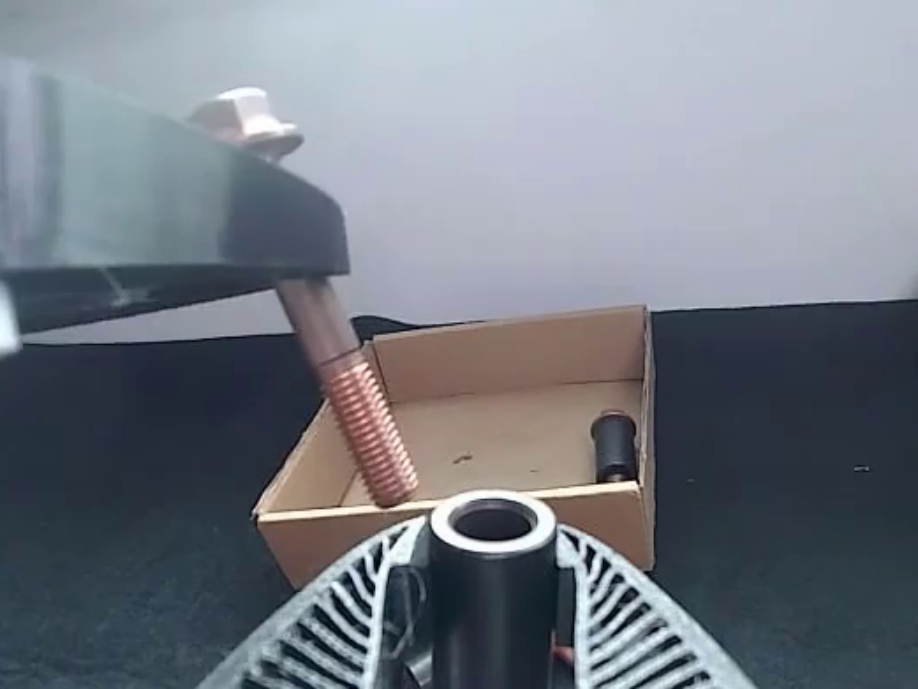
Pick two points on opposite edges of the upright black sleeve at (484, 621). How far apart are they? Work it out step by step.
True span ≈ 1.9 cm
Endpoints: (432, 621), (555, 621)
Span in the image = 555 − 432 = 123 px
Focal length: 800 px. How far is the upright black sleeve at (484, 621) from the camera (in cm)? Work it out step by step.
Depth = focal length × true span ÷ span in the image = 800 × 1.9 ÷ 123 = 12.4 cm
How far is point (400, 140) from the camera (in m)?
0.48
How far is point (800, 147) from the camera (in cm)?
42.1
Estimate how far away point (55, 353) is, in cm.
65.6
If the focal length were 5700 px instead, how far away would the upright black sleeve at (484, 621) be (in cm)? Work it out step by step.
Depth = focal length × true span ÷ span in the image = 5700 × 1.9 ÷ 123 = 88.0 cm
